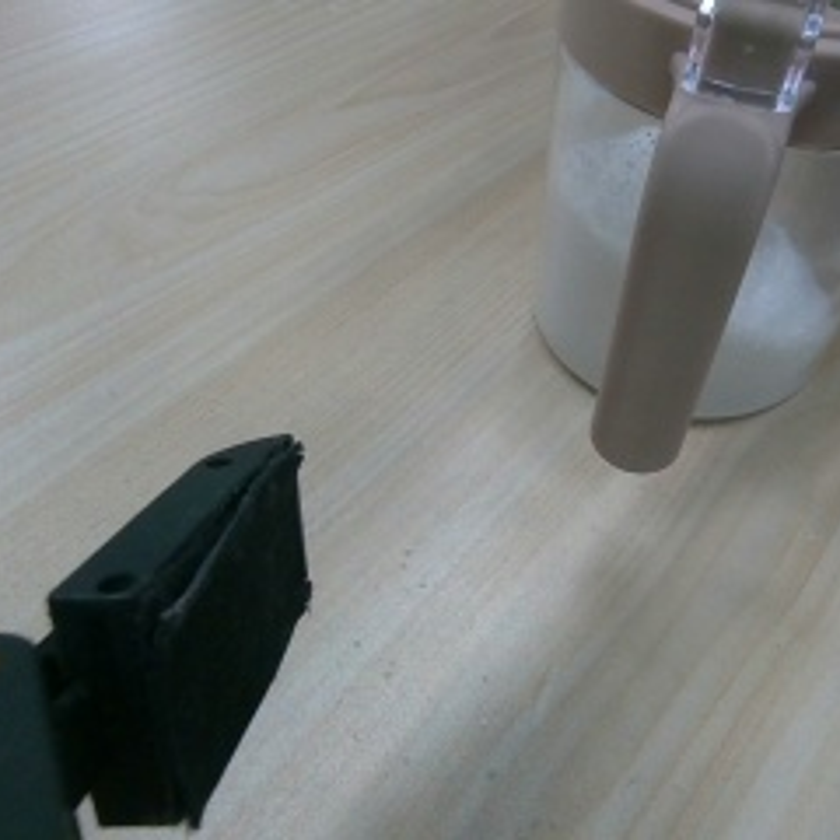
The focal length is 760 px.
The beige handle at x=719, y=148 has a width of 0.017 meters.
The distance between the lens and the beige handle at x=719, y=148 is 0.107 meters.
